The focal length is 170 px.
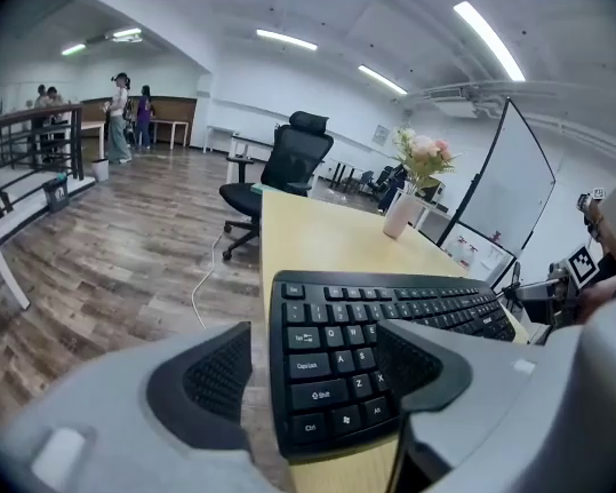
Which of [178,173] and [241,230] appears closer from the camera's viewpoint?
[241,230]

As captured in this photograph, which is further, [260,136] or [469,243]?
[260,136]

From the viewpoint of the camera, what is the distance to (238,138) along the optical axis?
6.422 ft

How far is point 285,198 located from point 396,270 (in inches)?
13.65

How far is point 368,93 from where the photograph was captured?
3.698m

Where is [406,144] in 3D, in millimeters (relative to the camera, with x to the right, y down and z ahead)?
(279, -292, 405)

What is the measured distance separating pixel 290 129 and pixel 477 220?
1.656 meters

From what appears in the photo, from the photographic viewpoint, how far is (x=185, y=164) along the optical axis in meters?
3.019

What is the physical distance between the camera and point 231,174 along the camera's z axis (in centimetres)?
223.6

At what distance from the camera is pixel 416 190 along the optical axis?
419mm

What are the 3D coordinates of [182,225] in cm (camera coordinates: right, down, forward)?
(-117.4, -18.4, 142.2)

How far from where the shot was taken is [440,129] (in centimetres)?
303.9

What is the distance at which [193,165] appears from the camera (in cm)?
308.3

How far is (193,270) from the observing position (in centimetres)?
107.7

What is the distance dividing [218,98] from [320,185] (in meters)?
3.943

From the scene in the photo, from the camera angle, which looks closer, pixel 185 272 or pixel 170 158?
pixel 185 272

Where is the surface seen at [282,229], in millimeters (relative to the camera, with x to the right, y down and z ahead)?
(-48, -33, 327)

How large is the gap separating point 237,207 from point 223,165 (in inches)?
129.45

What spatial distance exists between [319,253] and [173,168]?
3.748 meters

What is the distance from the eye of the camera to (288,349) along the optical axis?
10.3 cm

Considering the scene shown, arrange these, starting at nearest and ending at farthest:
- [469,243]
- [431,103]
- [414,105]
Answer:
[469,243] → [431,103] → [414,105]

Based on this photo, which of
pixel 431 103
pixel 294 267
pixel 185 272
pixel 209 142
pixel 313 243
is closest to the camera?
pixel 294 267

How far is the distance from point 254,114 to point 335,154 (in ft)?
8.643
